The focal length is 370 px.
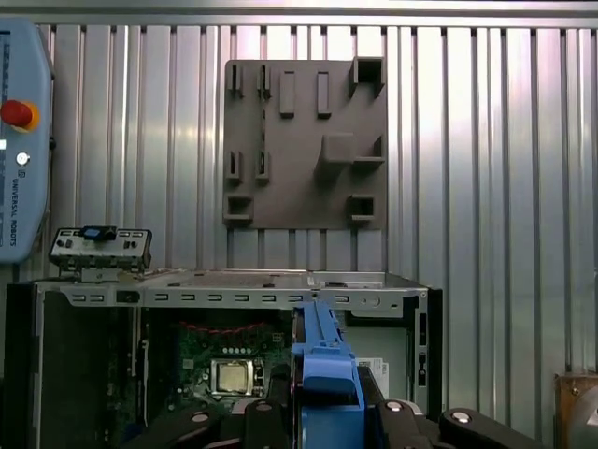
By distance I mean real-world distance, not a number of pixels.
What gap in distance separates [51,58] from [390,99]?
1.464ft

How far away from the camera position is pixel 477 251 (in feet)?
1.562

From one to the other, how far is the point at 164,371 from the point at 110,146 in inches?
11.45

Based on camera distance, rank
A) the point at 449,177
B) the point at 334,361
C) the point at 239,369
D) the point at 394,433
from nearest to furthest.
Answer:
the point at 394,433 → the point at 334,361 → the point at 239,369 → the point at 449,177

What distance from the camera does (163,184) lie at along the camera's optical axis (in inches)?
18.69

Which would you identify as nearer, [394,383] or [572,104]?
[394,383]

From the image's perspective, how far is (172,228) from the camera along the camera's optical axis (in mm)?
473

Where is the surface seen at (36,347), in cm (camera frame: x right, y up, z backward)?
(-21.9, -9.9, -30.5)

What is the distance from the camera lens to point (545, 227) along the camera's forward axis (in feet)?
1.566

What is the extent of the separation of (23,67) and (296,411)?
520 mm

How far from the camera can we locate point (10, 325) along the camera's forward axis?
11.79 inches

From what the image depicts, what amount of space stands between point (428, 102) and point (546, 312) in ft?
1.028

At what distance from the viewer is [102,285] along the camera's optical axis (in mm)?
306

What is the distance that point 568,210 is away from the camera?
47.8 centimetres

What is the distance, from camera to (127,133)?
0.477 meters

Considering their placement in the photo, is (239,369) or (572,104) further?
(572,104)

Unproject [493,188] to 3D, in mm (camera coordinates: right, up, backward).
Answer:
(253, 53, -478)

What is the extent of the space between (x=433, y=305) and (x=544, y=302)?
0.269 metres

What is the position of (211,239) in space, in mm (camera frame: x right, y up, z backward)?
(-112, -14, -473)

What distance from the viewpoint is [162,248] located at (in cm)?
47.2

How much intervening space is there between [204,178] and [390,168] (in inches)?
9.45

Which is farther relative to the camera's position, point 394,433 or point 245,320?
point 245,320

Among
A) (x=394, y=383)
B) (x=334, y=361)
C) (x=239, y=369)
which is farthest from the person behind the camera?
(x=239, y=369)
